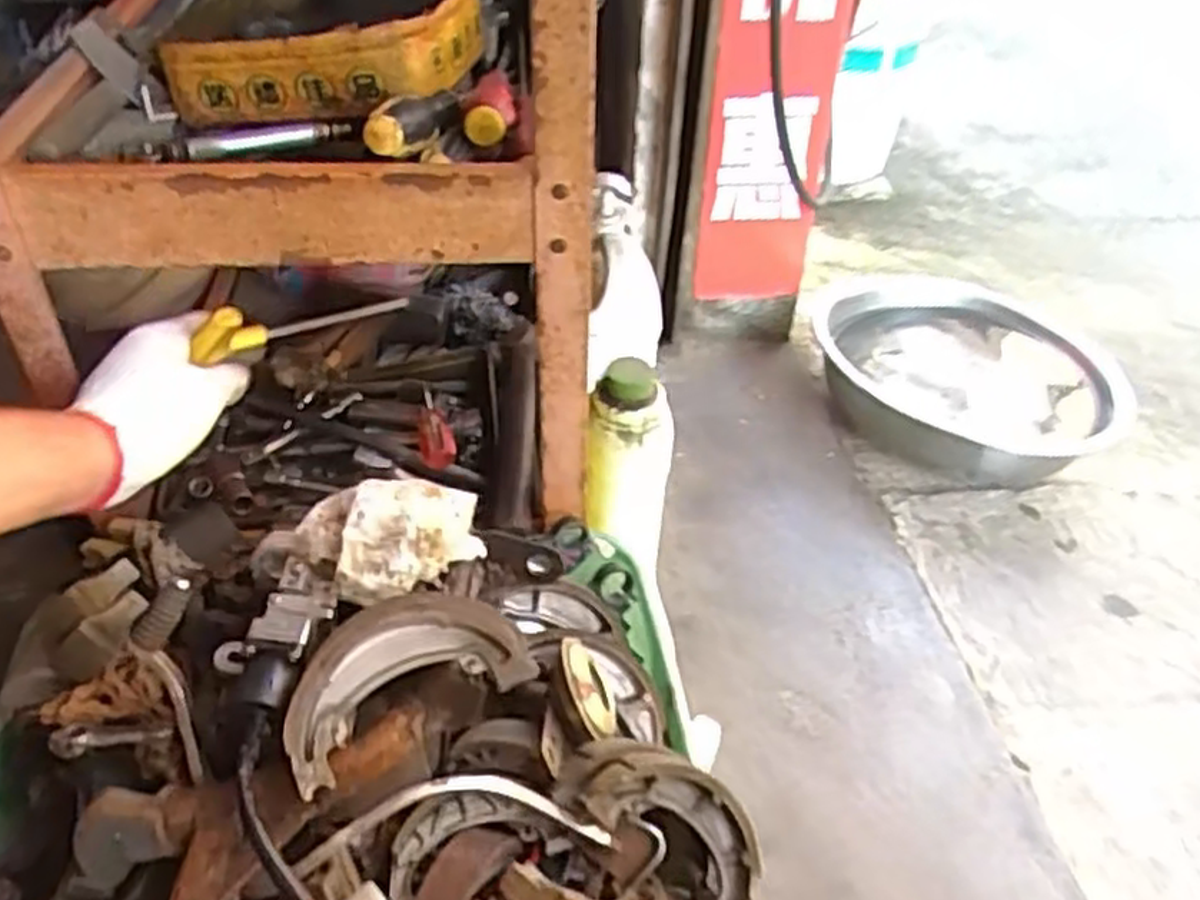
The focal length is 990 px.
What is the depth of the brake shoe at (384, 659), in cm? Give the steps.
Opposite edges: (283, 745), (511, 621)
True size across the line of sight ≈ 12.9 cm
Size in pixels = √((511 - 283)² + (745 - 621)²) = 260 px
Distance = focal length × true size / size in pixels = 990 × 12.9 / 260 = 49.1 cm
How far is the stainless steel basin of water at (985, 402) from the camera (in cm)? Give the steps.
Opposite edges: (812, 309), (1127, 433)
True size across the line of sight ≈ 39.1 cm
Size in pixels = √((1127 - 812)² + (433 - 309)²) = 339 px
Distance = focal length × true size / size in pixels = 990 × 39.1 / 339 = 114.2 cm
